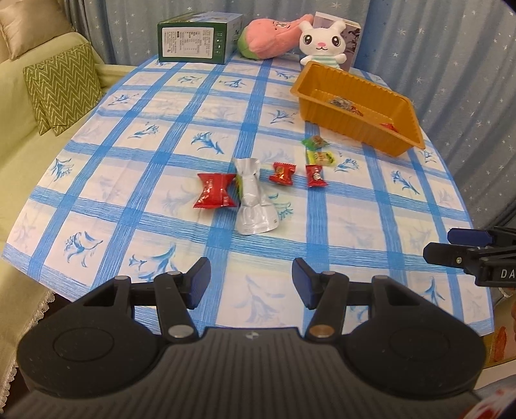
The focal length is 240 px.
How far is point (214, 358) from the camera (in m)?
0.050
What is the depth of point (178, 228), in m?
0.280
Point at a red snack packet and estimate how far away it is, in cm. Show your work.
Pixel: (213, 197)
Endpoints: (214, 173), (214, 208)
Apparent size = 208 - 173 = 35 px
Actual size: about 4.4 cm
Distance from the camera = focal length * actual size / apparent size = 240 * 4.4 / 35 = 30.2 cm
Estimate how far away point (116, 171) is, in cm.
32.2
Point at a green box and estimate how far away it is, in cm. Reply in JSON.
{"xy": [194, 37], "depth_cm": 52.4}
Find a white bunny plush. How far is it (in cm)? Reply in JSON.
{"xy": [323, 45], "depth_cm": 49.7}
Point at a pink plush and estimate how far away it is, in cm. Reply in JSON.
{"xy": [266, 38], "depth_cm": 55.4}
